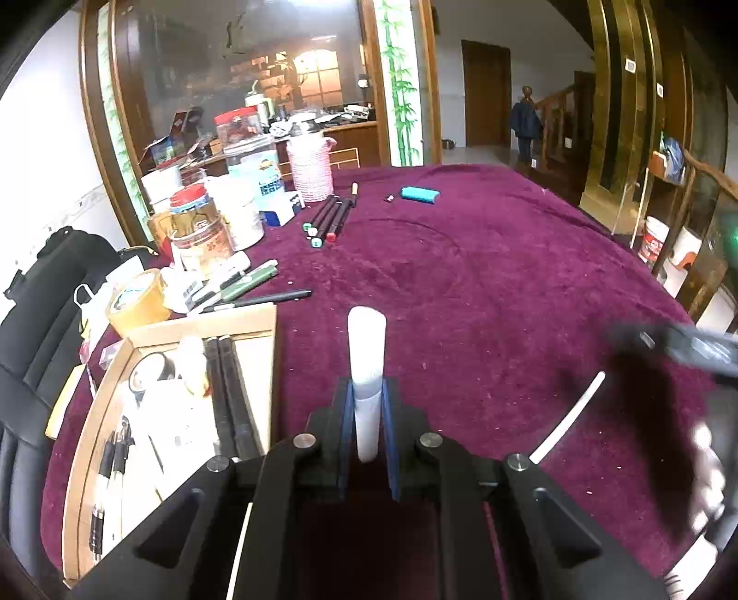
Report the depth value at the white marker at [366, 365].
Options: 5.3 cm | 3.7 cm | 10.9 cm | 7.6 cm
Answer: 10.9 cm
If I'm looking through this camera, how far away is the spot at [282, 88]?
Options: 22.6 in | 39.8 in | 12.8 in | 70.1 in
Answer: 39.8 in
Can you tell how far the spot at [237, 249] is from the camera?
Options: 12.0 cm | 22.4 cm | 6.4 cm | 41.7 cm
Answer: 41.7 cm
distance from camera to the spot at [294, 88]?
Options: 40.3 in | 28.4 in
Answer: 40.3 in
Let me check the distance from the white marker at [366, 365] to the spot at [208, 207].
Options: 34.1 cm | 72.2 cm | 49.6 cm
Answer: 34.1 cm
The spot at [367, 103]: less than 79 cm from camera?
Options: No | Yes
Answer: No
